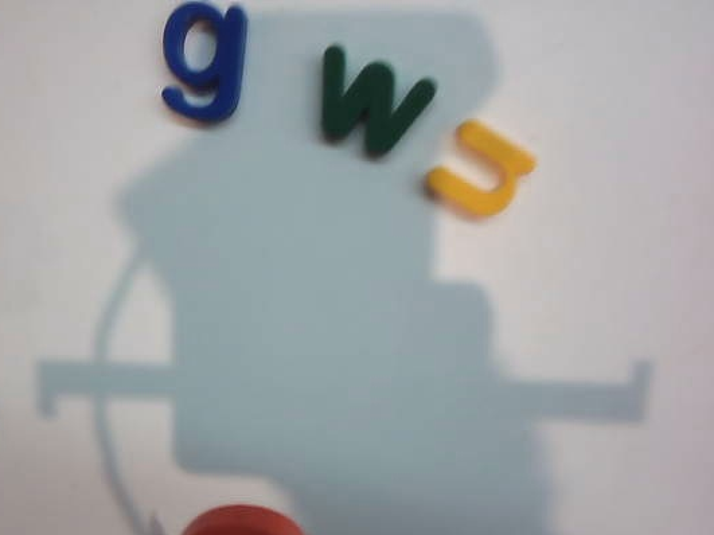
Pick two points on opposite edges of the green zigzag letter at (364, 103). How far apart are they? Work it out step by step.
Physical span ~ 2.7 cm
Endpoints: (323, 88), (413, 121)
Span in pixels = sqrt((413 - 323)**2 + (121 - 88)**2) = 96 px
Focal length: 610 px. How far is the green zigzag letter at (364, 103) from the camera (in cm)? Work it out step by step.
Depth = focal length * physical span / span in pixels = 610 * 2.7 / 96 = 17.2 cm
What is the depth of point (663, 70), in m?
0.17
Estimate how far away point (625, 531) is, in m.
0.19
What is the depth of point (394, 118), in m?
0.17
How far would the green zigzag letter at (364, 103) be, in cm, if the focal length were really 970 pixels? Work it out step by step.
Depth = focal length * physical span / span in pixels = 970 * 2.7 / 96 = 27.3 cm
